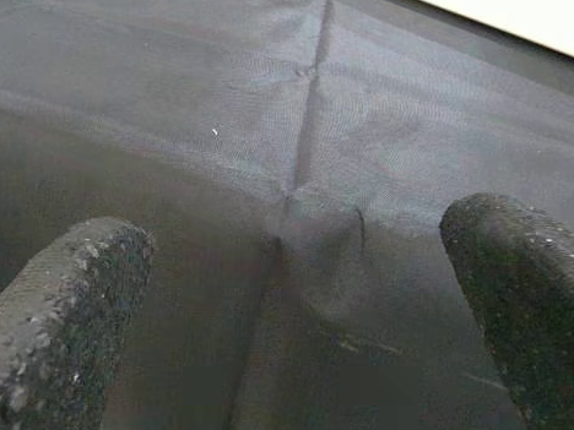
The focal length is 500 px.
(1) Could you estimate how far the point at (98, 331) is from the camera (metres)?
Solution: About 0.075m.
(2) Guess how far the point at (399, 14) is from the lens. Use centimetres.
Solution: Roughly 26.8cm from the viewpoint.
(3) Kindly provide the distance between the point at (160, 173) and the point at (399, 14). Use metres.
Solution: They're about 0.171m apart.
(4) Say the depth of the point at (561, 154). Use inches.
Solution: It's about 8.2in away.
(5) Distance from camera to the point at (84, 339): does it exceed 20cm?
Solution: No.
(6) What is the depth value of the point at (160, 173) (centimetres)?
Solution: Around 17.4cm.
